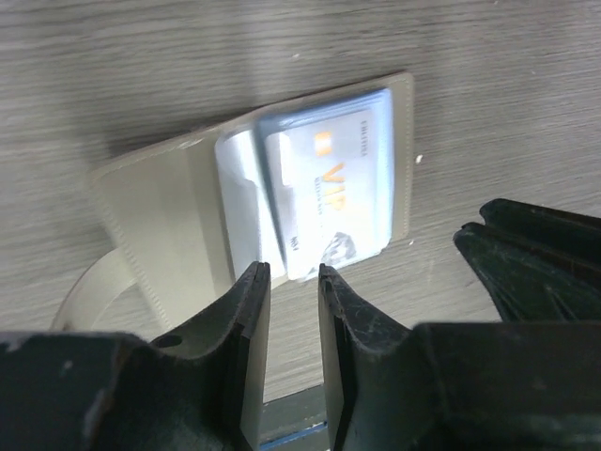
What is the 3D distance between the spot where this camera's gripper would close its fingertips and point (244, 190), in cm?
5.1

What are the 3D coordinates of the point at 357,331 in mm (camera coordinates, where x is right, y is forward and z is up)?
(12, 80, -22)

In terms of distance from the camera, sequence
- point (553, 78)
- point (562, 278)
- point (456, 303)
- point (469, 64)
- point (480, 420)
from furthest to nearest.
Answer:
point (456, 303) > point (553, 78) > point (469, 64) > point (562, 278) > point (480, 420)

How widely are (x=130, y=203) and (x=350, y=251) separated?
0.118 metres

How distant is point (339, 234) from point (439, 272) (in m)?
0.115

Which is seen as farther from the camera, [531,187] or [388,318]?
[531,187]

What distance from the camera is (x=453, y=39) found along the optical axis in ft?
0.600

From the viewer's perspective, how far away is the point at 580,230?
0.442 feet

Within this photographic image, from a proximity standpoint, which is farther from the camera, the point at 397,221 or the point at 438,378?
the point at 397,221

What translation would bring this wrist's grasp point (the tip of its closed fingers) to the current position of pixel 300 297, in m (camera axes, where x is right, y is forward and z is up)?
(0.002, 0.093, -0.028)

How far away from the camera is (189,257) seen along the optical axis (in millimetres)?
183

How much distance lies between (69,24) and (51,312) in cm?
13.6

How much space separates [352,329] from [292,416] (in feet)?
0.890

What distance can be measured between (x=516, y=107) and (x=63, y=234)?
25.6cm

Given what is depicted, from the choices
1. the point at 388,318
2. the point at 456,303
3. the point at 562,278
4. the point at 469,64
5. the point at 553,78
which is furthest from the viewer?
the point at 456,303

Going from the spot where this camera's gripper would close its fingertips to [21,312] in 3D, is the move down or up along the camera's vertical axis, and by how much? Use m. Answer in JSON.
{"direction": "down", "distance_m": 0.024}

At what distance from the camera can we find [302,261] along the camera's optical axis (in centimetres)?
20.7

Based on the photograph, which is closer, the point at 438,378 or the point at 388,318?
the point at 438,378

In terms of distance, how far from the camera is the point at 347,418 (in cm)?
7.2

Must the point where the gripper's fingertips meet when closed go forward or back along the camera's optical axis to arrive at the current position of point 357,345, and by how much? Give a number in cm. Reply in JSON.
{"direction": "back", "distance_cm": 8.6}

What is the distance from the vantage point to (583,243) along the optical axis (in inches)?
5.32

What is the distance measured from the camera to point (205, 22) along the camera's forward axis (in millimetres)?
144

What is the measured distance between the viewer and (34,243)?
0.545 ft

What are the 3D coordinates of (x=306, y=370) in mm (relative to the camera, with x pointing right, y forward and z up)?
(4, 287, -111)

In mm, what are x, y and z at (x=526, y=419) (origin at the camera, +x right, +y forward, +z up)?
(18, 30, -16)

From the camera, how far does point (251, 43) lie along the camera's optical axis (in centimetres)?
15.4

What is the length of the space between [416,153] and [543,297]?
0.107m
